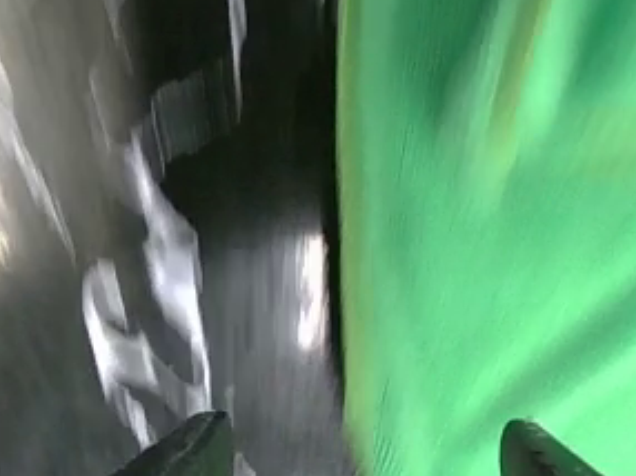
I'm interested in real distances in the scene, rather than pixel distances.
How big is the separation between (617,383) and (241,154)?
0.106m

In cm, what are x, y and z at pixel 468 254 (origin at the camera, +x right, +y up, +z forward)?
(3.2, -0.4, 18.5)

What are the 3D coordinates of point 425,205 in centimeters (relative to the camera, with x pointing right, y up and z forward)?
(2.2, 0.6, 18.0)

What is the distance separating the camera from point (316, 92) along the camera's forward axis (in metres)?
0.169

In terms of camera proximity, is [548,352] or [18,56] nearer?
[18,56]

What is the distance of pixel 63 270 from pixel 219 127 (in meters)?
0.042

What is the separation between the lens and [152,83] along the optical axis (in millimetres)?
165

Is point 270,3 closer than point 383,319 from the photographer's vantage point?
Yes

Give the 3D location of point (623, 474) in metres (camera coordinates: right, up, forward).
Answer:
(0.080, -0.062, 0.216)

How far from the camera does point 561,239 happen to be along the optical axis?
0.612 ft

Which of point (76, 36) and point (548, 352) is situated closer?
point (76, 36)

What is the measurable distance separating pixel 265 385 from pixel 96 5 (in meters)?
0.085

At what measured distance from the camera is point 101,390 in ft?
0.616

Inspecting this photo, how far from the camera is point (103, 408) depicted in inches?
7.45

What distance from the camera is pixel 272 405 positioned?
0.195 meters

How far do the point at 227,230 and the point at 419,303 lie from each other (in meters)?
0.045

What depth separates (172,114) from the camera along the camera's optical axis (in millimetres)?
167

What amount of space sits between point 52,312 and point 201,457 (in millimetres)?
69

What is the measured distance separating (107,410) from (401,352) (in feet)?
0.216

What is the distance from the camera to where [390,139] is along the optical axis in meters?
0.174

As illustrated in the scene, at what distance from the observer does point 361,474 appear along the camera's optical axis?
0.206 metres
